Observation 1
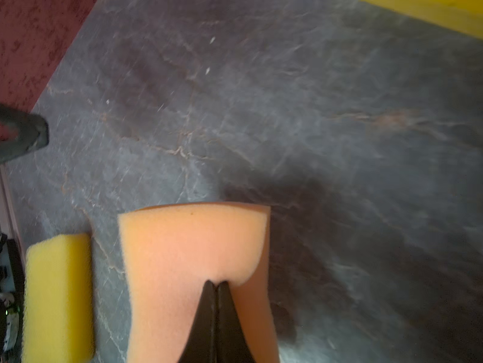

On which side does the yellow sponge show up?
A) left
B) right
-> A
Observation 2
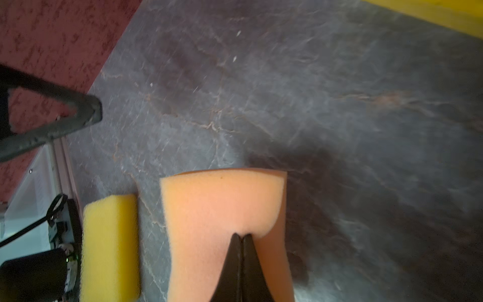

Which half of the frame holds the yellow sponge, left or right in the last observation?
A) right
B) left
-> B
